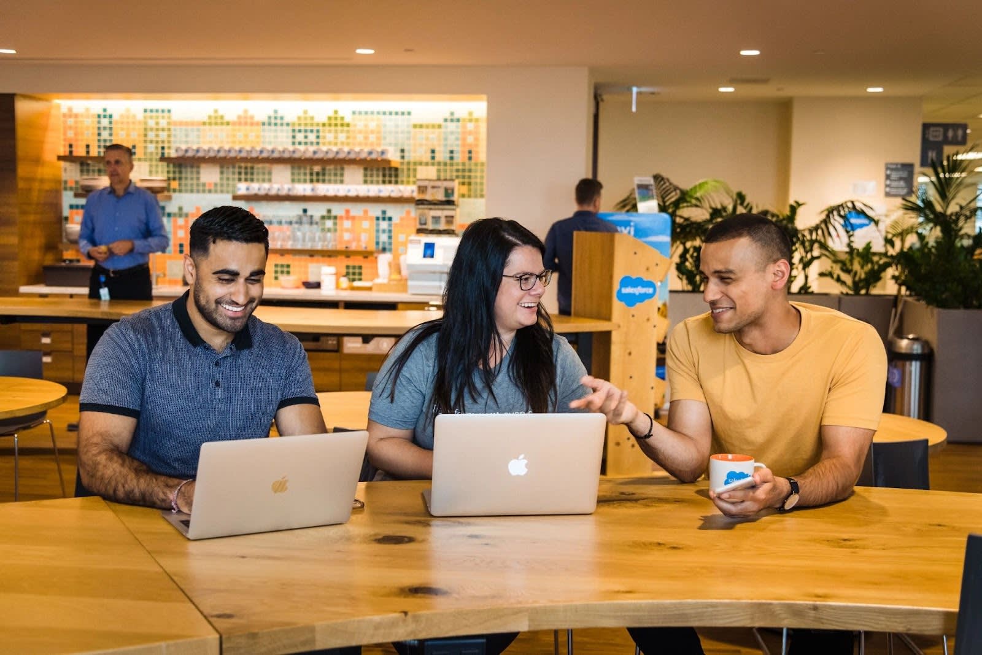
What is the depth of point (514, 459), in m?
2.02
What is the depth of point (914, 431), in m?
3.71
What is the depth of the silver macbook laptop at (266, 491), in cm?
187.8
